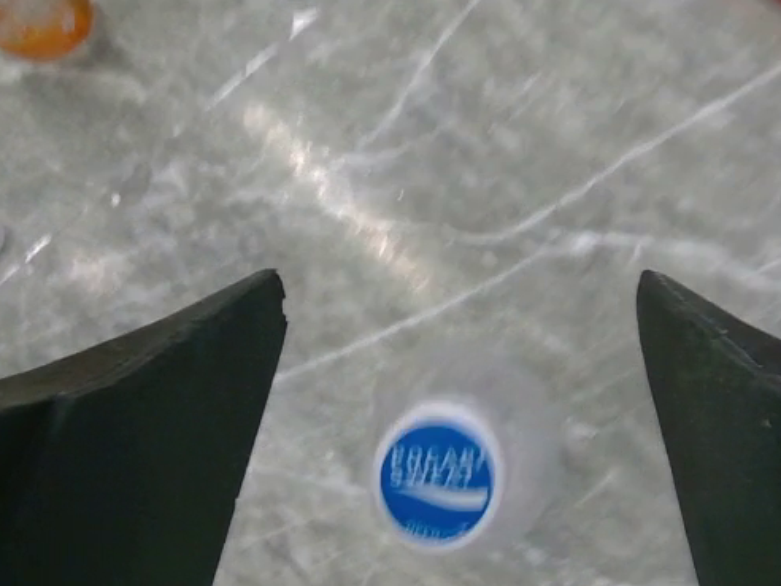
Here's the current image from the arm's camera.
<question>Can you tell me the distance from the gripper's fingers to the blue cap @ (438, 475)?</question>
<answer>The blue cap @ (438, 475) is 0.042 m away.</answer>
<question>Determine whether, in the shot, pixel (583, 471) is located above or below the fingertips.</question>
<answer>In the shot, pixel (583, 471) is below the fingertips.</answer>
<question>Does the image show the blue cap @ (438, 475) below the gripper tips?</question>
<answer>Yes.</answer>
